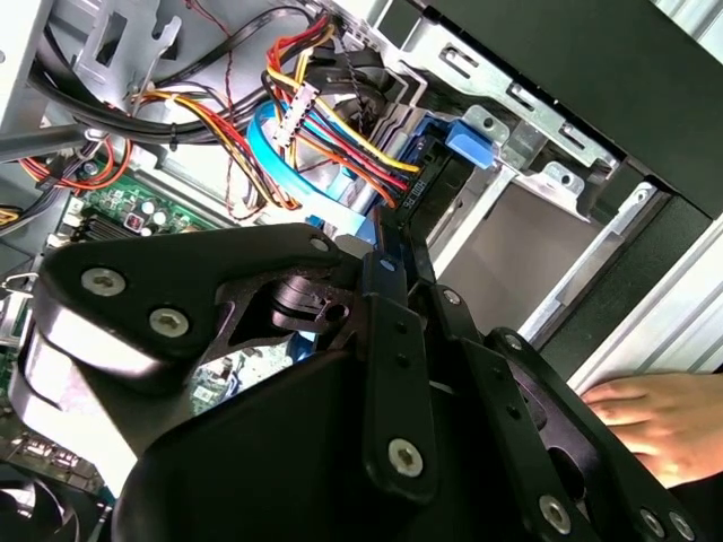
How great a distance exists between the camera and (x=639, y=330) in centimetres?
37.1

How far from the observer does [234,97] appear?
287 millimetres

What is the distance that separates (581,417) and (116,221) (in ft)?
0.985

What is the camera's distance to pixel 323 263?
110 mm

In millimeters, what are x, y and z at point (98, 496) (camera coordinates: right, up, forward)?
(-194, -169, 328)

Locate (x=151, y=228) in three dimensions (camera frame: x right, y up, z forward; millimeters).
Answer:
(-139, 27, 298)

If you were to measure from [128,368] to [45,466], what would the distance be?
36.1cm

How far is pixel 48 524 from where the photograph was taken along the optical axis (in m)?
0.298

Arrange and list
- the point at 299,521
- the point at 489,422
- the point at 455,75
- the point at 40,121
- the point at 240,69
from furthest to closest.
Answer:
the point at 240,69, the point at 40,121, the point at 455,75, the point at 489,422, the point at 299,521

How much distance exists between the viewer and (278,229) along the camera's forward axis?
0.111m

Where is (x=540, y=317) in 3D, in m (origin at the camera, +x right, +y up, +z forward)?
(0.069, -0.019, 0.170)

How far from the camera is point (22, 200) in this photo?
0.985 feet

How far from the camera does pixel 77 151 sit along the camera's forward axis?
0.269 m

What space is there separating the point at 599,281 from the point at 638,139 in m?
0.049

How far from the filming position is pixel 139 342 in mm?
66

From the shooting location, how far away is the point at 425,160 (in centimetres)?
16.1

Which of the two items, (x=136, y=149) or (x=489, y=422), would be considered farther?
(x=136, y=149)

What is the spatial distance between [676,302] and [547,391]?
0.331 m

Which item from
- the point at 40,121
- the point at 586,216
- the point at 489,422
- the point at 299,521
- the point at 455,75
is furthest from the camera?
the point at 40,121

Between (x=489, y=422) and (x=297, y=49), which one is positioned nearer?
(x=489, y=422)

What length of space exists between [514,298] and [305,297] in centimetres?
14.3

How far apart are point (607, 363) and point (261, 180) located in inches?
12.92

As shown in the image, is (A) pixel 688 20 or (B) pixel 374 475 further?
(A) pixel 688 20
